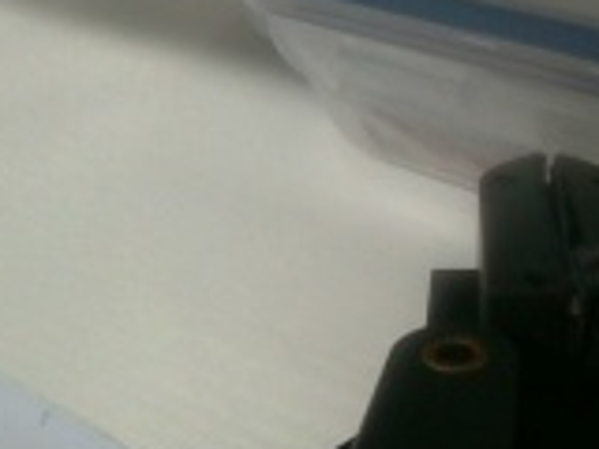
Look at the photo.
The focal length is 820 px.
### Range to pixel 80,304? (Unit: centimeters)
16.3 centimeters

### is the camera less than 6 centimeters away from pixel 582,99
no

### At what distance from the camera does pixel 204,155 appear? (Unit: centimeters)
17.3 centimeters

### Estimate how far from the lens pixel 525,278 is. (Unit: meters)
0.076 meters

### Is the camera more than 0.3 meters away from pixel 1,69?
no

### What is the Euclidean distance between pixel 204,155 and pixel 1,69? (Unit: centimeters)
6.8 centimeters

